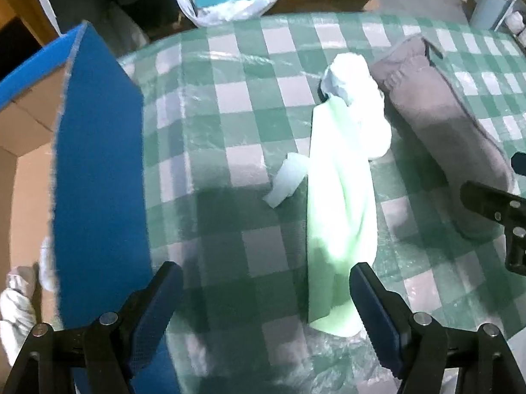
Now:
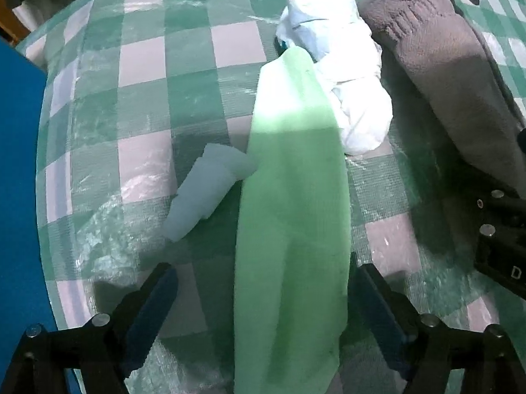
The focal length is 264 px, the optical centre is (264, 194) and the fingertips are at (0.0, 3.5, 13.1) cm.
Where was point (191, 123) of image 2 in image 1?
[273, 140]
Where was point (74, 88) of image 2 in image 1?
[184, 110]
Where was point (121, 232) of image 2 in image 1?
[233, 204]
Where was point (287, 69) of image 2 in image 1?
[332, 112]
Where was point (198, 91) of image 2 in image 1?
[275, 120]
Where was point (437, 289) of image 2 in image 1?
[431, 246]
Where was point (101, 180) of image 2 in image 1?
[215, 172]
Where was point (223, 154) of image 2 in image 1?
[299, 159]
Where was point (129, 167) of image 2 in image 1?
[235, 165]
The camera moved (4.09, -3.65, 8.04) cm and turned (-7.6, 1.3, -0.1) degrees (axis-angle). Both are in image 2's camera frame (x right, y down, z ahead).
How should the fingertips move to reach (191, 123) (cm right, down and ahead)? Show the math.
Same point in image 1: (273, 140)
Lens distortion: small
Without the rotation = (273, 140) rotated by (7.6, -1.3, 0.1) degrees = (267, 102)
Parallax in x = 267 - 191 = 76 px
Pixels from centre = 267 - 264 = 3 px
Depth = (focal length * move right - pixels from centre * move ahead) / parallax = (264 * 4.09 - 3 * 8.04) / 76 = (1079.76 - 24.12) / 76 = 1055.64 / 76 = 13.9 cm
Right of the camera ~ -4.1 cm
Down from the camera ~ -3.9 cm
Offset = (right, down, depth) - fingertips = (-4.1, -3.9, 13.9) - (0.0, 3.5, 13.1) = (-4.1, -7.4, 0.8) cm
Between the fingers? no
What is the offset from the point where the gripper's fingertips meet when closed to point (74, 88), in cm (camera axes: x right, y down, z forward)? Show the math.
Same point in image 1: (184, 110)
Lens distortion: too large to triangulate
Estimated depth ~ 12.2 cm
Right of the camera ~ -11.8 cm
Down from the camera ~ -6.5 cm
Offset = (right, down, depth) - fingertips = (-11.8, -6.5, 12.2) - (0.0, 3.5, 13.1) = (-11.8, -10.0, -0.9) cm
Between the fingers? no
